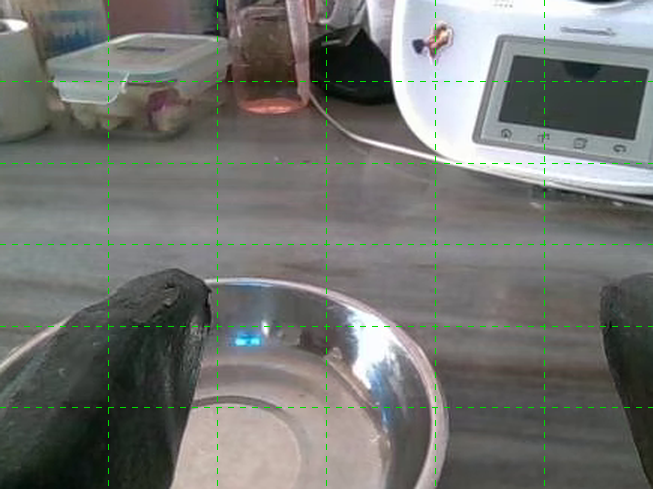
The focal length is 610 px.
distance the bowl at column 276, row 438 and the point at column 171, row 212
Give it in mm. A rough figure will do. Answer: About 230 millimeters
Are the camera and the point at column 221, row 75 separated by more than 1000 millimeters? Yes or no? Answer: No
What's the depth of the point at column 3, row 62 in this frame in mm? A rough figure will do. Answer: About 501 millimeters
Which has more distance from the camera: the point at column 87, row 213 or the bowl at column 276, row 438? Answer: The point at column 87, row 213
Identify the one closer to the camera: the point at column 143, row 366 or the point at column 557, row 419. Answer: The point at column 143, row 366
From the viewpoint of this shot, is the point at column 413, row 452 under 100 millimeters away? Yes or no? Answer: No
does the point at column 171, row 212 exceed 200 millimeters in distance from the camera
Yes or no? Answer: Yes
